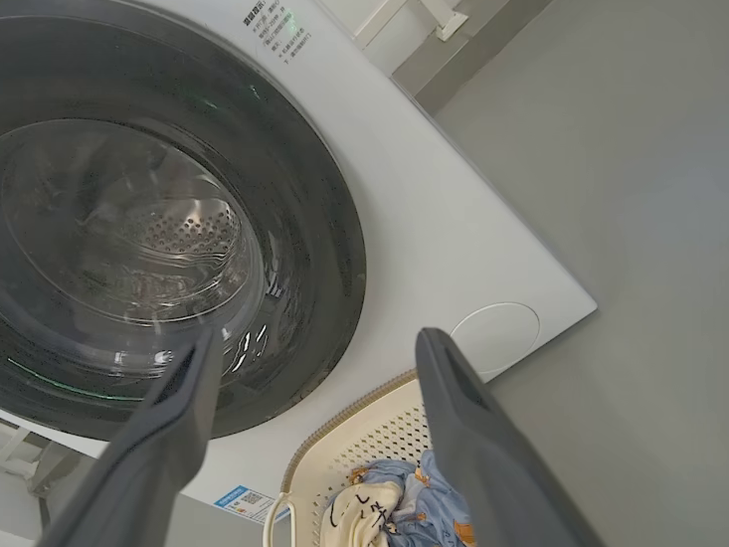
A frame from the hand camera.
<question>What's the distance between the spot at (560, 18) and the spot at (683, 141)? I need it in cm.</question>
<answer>About 50.5 cm apart.</answer>
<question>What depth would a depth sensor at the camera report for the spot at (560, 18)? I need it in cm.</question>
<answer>100.2 cm or so.</answer>
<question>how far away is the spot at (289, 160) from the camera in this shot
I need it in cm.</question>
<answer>Roughly 36.8 cm.</answer>
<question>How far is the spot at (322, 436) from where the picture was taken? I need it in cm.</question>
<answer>The spot at (322, 436) sits about 60.3 cm away.</answer>
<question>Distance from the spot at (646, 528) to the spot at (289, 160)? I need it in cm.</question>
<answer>I get 42.3 cm.</answer>
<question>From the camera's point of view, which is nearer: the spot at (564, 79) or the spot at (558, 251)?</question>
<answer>The spot at (558, 251) is closer to the camera.</answer>
